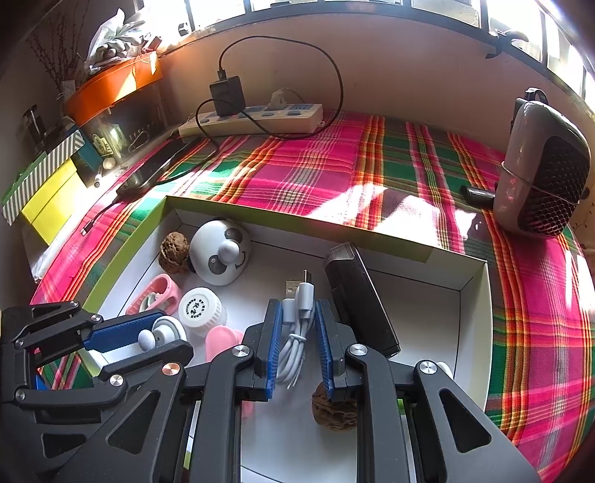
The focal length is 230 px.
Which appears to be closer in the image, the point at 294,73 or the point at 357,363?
the point at 357,363

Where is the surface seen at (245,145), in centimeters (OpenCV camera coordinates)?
(-6.8, -14.1, 28.3)

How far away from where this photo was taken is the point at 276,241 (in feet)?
0.523

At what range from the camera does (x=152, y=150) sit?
373mm

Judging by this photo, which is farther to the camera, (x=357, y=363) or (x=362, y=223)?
(x=362, y=223)

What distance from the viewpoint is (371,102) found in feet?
1.058

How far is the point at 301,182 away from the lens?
8.47 inches

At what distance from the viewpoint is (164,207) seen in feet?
0.557

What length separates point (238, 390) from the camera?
0.064 metres

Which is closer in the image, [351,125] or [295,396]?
[295,396]

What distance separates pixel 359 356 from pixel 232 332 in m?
0.062

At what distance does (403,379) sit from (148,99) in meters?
0.607

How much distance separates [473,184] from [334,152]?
173 millimetres

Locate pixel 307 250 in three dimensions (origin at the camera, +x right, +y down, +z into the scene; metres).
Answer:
(0.008, 0.001, 0.153)

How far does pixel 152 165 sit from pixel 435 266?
36.1 centimetres

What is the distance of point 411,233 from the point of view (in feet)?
0.535

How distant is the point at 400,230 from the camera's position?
0.544 feet
